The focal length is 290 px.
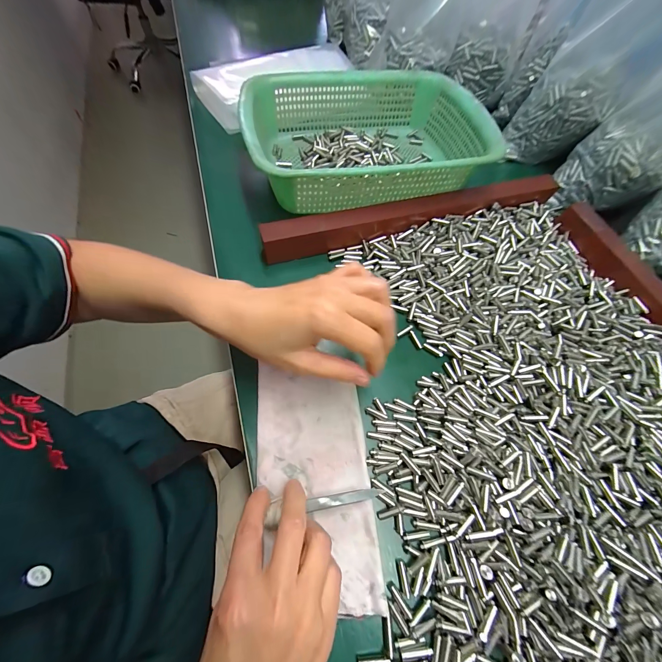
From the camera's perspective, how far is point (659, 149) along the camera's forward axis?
33.8 cm

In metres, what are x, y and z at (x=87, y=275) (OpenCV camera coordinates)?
(-0.221, -0.051, 0.263)

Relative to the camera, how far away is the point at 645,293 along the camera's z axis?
0.315 m

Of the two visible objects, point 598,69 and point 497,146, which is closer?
point 497,146

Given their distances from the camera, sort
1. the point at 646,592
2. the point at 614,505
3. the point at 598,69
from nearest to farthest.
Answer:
the point at 646,592
the point at 614,505
the point at 598,69

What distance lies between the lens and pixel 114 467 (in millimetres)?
246

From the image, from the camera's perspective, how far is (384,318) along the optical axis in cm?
19.9

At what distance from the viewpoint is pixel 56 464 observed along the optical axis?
0.628 ft

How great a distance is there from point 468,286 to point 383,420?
0.182 m

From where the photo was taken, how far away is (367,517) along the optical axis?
223mm

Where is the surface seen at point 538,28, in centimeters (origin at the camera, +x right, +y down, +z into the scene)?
(31.3, -45.6, 43.6)

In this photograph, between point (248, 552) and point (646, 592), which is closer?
point (248, 552)

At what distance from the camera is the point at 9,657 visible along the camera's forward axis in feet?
0.423

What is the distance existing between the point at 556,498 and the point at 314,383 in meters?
0.216

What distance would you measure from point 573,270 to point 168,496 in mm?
518

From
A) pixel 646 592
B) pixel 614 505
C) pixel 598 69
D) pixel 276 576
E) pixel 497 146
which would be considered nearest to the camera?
pixel 276 576

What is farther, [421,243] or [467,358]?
[421,243]

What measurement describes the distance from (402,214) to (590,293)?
228mm

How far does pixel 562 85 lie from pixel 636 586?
0.546 metres

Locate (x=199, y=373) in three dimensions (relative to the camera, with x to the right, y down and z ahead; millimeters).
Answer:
(-221, 71, 487)

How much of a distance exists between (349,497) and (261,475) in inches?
2.82

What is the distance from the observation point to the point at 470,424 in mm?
261

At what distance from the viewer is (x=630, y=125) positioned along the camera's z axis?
1.149ft
